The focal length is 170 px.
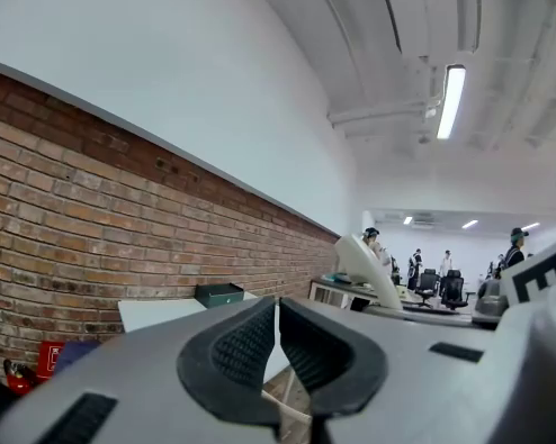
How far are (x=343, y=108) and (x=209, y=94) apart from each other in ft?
7.544

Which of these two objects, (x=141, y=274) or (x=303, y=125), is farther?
(x=303, y=125)

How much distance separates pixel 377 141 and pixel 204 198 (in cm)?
328.7

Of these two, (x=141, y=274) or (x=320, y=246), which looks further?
(x=320, y=246)

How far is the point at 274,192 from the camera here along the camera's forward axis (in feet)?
3.751

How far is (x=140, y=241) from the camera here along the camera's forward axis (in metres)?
0.621

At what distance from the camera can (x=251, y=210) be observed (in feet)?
3.869

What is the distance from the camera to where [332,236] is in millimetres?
2725

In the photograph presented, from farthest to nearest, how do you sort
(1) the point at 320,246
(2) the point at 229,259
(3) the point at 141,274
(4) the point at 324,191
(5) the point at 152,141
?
(1) the point at 320,246, (4) the point at 324,191, (2) the point at 229,259, (3) the point at 141,274, (5) the point at 152,141

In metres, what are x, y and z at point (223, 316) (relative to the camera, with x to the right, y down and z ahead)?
(-0.029, 0.051, 0.082)

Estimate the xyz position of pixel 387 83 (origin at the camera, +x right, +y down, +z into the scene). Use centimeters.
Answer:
(140.4, -174.2, 154.8)

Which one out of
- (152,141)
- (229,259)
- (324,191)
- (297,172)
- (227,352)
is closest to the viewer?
(227,352)

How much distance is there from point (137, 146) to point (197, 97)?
346 millimetres

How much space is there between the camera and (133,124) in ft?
1.445

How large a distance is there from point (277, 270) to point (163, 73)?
1528 millimetres

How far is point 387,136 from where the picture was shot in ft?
8.405

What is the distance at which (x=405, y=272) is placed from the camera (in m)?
4.606

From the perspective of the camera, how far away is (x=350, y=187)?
306.0 centimetres

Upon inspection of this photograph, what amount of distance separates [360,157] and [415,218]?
3.011m

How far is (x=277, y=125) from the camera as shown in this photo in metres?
1.113

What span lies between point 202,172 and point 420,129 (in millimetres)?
3310

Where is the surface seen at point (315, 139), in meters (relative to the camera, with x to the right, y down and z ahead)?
(0.400, -0.867, 1.655)

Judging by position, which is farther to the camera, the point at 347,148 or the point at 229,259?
the point at 347,148
